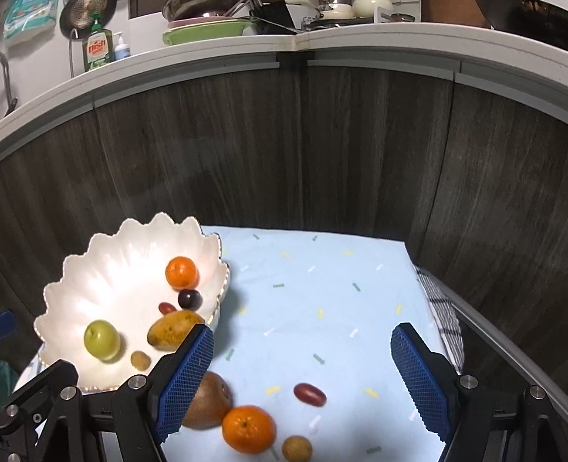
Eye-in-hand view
How far does the camera sit from the kiwi at (210, 402)? In inches, please. Digits only.
7.5

How far does the camera sit from the white scalloped bowl at (93, 275)? In inches, please. Digits only.
13.5

How far does the camera sit from point (216, 69)? In inches, please. Digits only.
18.4

How far does the camera sit from the red grape at (309, 394)? In inches, please. Digits only.
8.6

How far does the camera sit from the cloth-covered table at (333, 292)? In inches, please. Digits only.
13.3

How far does the camera sit from the small tan fruit at (298, 449)? In inches, please. Digits only.
6.6

